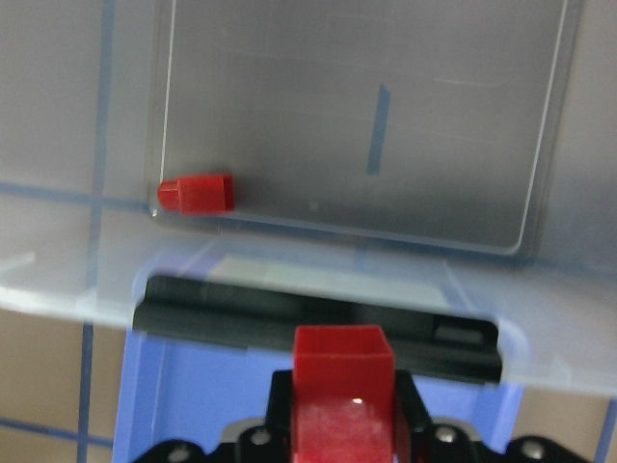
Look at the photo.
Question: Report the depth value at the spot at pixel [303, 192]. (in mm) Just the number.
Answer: 374

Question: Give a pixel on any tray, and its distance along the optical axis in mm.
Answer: [192, 385], 408 mm

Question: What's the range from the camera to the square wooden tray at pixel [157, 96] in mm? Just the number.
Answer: No square wooden tray in view

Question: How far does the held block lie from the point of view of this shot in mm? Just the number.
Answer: 142

